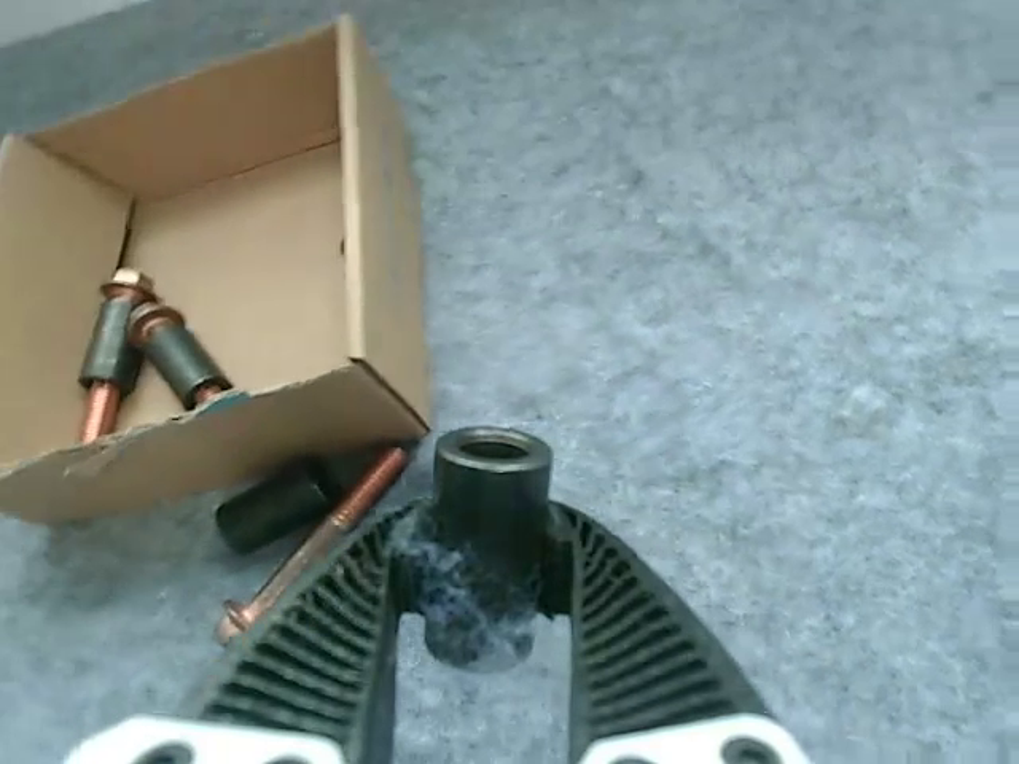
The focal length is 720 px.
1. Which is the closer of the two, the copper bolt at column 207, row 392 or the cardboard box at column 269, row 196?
copper bolt
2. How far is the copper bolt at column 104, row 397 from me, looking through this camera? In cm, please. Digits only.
26.7
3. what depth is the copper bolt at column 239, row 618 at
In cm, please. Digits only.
20.6
